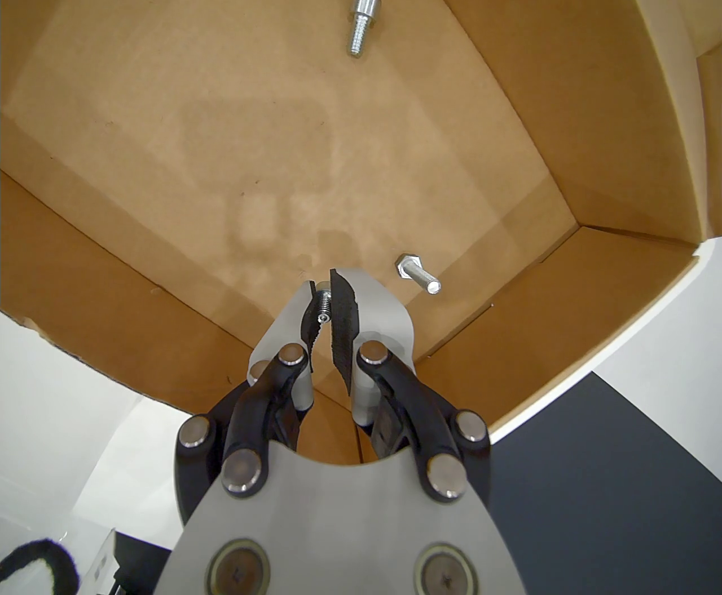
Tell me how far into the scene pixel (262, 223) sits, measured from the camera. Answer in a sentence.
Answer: The distance between the lens and pixel (262, 223) is 5.8 inches.
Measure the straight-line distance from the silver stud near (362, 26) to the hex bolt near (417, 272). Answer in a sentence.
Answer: The direct distance between the silver stud near (362, 26) and the hex bolt near (417, 272) works out to 4.4 inches.
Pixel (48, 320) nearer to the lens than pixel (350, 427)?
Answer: Yes
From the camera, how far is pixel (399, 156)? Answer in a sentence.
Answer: Along the camera's viewing axis, pixel (399, 156) is 5.5 inches out.
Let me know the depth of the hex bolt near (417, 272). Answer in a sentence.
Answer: The depth of the hex bolt near (417, 272) is 5.6 inches.
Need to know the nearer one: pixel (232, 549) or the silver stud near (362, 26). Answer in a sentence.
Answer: Between pixel (232, 549) and the silver stud near (362, 26), the one closer to the camera is pixel (232, 549).
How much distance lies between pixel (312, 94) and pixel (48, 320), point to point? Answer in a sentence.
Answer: The real-world distance between pixel (312, 94) and pixel (48, 320) is approximately 5.6 inches.
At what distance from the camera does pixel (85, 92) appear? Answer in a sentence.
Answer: Pixel (85, 92) lies at roughly 4.4 inches from the camera.
